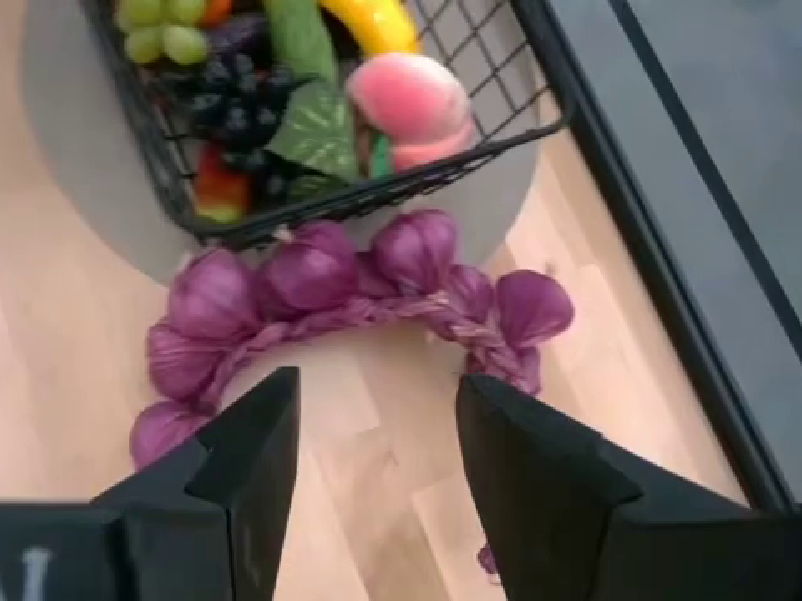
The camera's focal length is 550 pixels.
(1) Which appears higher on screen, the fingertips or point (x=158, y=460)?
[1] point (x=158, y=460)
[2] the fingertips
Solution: 2
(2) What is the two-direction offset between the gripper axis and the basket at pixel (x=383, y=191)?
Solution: Right 2.0 centimeters, up 0.6 centimeters
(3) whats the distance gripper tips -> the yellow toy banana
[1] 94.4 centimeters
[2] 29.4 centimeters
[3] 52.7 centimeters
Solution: 2
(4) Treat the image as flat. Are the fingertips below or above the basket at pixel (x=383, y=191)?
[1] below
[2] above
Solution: 1
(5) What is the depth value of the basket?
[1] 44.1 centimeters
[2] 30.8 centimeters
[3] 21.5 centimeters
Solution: 2
